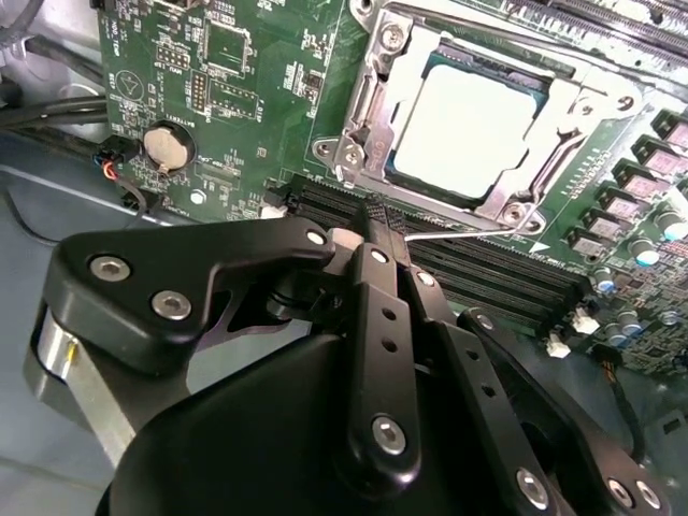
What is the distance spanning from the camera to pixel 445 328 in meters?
0.099

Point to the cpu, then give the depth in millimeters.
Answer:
(468, 129), 152 millimeters

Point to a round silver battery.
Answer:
(167,145)

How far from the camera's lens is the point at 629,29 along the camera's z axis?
0.422ft

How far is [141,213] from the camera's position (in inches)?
7.73

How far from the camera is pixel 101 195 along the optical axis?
21.3 centimetres

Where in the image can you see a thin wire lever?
[447,234]

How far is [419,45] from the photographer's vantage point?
138 mm

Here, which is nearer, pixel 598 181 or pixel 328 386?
pixel 328 386

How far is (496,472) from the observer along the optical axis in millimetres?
65

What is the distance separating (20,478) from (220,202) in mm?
128

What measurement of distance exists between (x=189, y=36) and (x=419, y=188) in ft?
0.346

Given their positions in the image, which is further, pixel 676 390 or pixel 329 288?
pixel 676 390

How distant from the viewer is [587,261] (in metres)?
0.187

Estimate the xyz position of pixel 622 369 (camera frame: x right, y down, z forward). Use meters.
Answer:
(0.150, 0.060, 0.225)

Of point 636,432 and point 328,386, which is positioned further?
point 636,432

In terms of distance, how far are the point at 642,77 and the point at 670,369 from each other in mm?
160

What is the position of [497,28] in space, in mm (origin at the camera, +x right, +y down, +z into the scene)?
(49, -73, 135)

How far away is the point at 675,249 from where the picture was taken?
174mm

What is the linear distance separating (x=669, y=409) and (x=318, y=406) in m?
0.210
